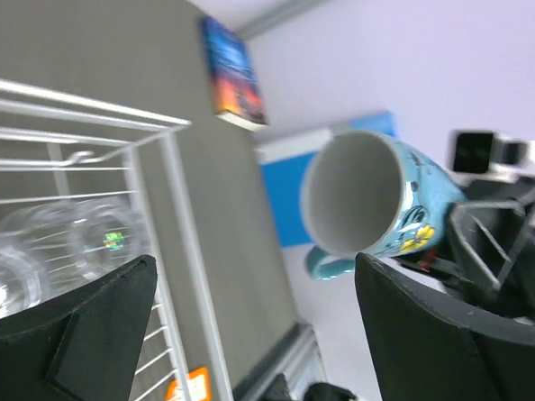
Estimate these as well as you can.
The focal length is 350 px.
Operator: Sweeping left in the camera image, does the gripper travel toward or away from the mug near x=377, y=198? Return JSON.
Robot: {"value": "away from"}
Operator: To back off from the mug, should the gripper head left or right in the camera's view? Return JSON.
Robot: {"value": "left"}
